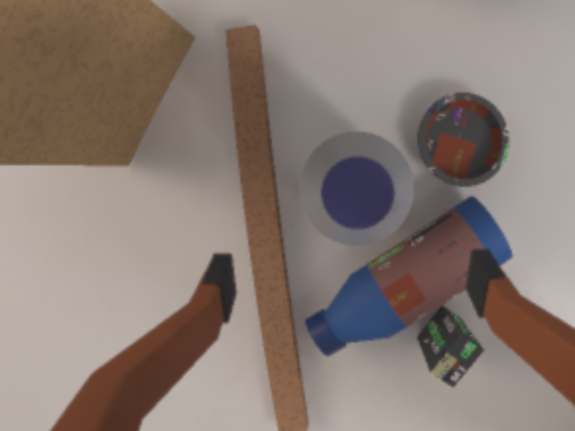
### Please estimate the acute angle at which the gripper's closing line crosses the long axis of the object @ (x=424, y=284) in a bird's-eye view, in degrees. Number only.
33

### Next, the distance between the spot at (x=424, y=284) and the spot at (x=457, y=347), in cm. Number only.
4

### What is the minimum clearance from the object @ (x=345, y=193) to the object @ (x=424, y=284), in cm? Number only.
2

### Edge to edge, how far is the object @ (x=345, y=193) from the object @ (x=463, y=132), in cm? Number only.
2

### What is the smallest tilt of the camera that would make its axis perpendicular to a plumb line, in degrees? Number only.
80

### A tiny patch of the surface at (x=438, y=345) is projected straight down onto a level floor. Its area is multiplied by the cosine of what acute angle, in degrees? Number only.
89

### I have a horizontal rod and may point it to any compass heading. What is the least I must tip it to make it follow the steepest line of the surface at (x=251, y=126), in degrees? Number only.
0

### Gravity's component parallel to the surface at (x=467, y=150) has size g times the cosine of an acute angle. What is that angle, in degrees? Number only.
90

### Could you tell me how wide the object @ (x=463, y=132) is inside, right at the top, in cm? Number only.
5

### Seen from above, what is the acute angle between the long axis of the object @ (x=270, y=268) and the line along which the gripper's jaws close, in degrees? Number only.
84

